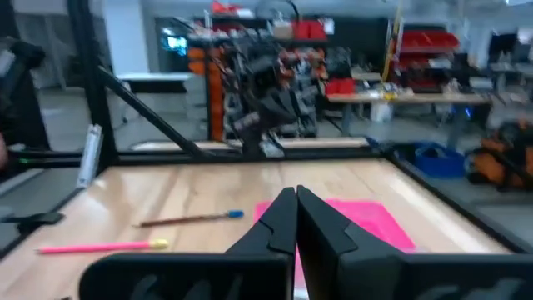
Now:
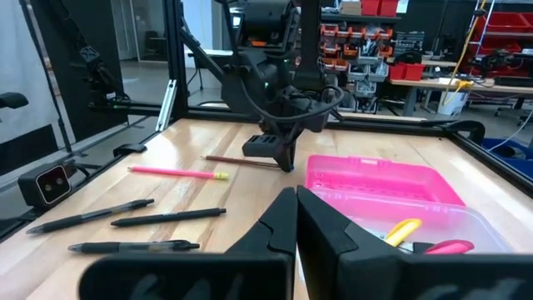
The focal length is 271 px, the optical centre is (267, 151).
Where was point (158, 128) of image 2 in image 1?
[80, 184]
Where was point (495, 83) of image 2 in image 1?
[414, 94]
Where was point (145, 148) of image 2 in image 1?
[61, 217]
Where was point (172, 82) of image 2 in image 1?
[94, 127]
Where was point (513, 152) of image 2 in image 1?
[436, 153]
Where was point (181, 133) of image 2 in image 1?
[112, 187]
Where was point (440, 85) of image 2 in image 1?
[371, 100]
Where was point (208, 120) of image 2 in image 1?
[143, 165]
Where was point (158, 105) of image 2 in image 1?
[80, 154]
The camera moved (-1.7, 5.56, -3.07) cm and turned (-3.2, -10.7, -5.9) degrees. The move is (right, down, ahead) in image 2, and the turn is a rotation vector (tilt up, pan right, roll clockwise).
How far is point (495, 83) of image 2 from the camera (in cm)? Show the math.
Match in image 1: (414, 94)
Lens distortion: small
With the camera's turn undone = (414, 94) rotated by (3.2, 10.7, 5.9) degrees = (497, 90)
Parallax in y = 90 - 83 = 7 px, too small to triangulate
Estimated depth ≈ 213.5 cm
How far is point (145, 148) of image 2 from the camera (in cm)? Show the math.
Match in image 1: (61, 217)
Lens distortion: small
With the camera's turn undone = (61, 217) rotated by (3.2, 10.7, 5.9) degrees = (129, 178)
Parallax in y = 178 - 148 = 30 px
Pixels from centre = 178 - 151 = 27 px
Depth = (focal length × move down - pixels from centre × move ahead) / parallax = (271 × 5.56 - 27 × (-3.07)) / 30 = (1506.76 - (-82.89)) / 30 = 1589.65 / 30 = 53.0 cm
